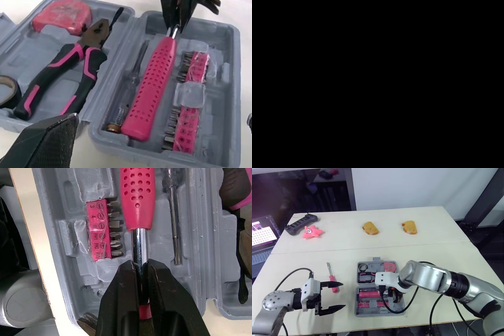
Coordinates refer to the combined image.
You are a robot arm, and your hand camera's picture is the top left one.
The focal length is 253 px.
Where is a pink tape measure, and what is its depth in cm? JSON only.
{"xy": [65, 14], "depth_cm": 29.8}
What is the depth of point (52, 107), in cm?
22.2
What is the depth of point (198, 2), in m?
0.245
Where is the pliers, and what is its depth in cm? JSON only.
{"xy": [49, 76], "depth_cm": 24.0}
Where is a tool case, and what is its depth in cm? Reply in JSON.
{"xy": [2, 46], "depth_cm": 26.0}
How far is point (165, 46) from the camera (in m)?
0.248
